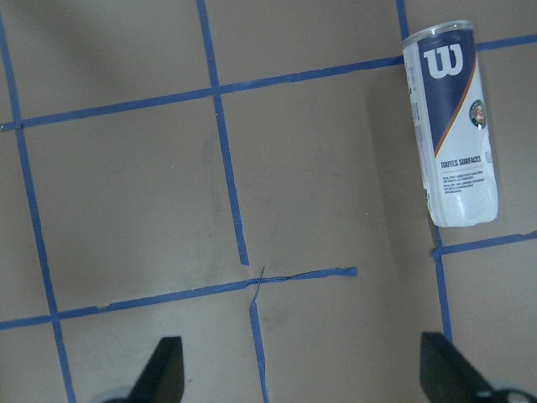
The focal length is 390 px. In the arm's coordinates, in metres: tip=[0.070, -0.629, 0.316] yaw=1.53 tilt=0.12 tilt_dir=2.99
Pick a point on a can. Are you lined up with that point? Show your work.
Can: pixel (449, 126)
Going straight down, the gripper lands at: (277, 249)
Gap right in the picture ≈ 0.183 m
Gap up in the picture ≈ 0.136 m
Picture right, in the arm's axes = (cos(yaw), sin(yaw)) = (cos(1.53), sin(1.53)) = (0.041, 0.999)
Picture up, in the arm's axes = (-sin(yaw), cos(yaw)) = (-0.999, 0.041)
Move = gap right × picture right + gap up × picture up = 0.183 × (0.041, 0.999) + 0.136 × (-0.999, 0.041) = (-0.128, 0.188) m
Target = tip + move = (0.070, -0.629) + (-0.128, 0.188) = (-0.058, -0.441) m
Distance to move = √((-0.128)² + 0.188²) = 0.227 m
Lined up (within 0.02 m)? 0.227 ≥ 0.02, so no
